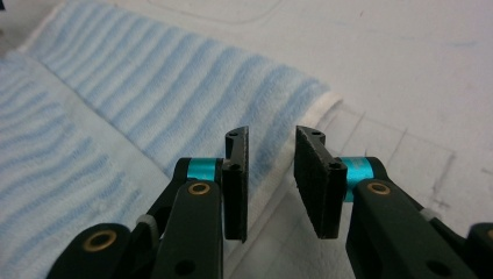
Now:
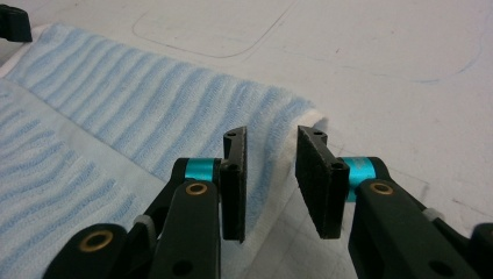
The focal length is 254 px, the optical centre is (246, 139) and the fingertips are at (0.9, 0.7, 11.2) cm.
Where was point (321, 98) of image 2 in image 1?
[341, 64]
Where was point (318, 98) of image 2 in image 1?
[337, 64]
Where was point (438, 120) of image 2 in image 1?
[472, 86]
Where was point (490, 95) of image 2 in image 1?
out of view
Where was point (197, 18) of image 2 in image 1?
out of view
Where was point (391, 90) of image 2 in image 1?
[419, 54]
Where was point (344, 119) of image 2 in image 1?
[366, 85]
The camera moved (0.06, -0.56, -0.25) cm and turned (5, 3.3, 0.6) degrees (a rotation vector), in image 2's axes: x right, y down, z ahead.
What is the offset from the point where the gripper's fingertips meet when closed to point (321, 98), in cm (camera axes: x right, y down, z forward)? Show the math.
Match in image 1: (341, 64)
Lens distortion: small
Without the rotation = (341, 64) rotated by (-5, -3.3, -0.6) degrees = (322, 88)
Shift in y = 88 - 98 = -10 px
Pixels from centre = 88 - 139 = -51 px
Depth = (focal length × move down - pixels from centre × move ahead) / shift = (254 × (-0.56) - (-51) × (-0.25)) / (-10) = (-142.24 - 12.75) / (-10) = -154.99 / (-10) = 15.5 cm
Right of the camera = (x - centre x) × depth / focal length = (321 - 246) × 15.5 / 254 = 4.6 cm
Down from the camera = (y - centre y) × depth / focal length = (98 - 139) × 15.5 / 254 = -2.5 cm
From the fingertips = (right, down, depth) - fingertips = (4.6, -2.5, 15.5) - (0.9, 0.7, 11.2) = (3.7, -3.2, 4.3) cm
Between the fingers? no
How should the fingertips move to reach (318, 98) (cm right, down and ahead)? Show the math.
Match in image 1: (337, 64)
Lens distortion: small
Without the rotation = (337, 64) rotated by (-5, -3.3, -0.6) degrees = (318, 88)
Shift in y = 88 - 98 = -10 px
Pixels from centre = 88 - 139 = -51 px
Depth = (focal length × move down - pixels from centre × move ahead) / shift = (254 × (-0.56) - (-51) × (-0.25)) / (-10) = (-142.24 - 12.75) / (-10) = -154.99 / (-10) = 15.5 cm
Right of the camera = (x - centre x) × depth / focal length = (318 - 246) × 15.5 / 254 = 4.4 cm
Down from the camera = (y - centre y) × depth / focal length = (98 - 139) × 15.5 / 254 = -2.5 cm
From the fingertips = (right, down, depth) - fingertips = (4.4, -2.5, 15.5) - (0.9, 0.7, 11.2) = (3.5, -3.2, 4.3) cm
Between the fingers? no
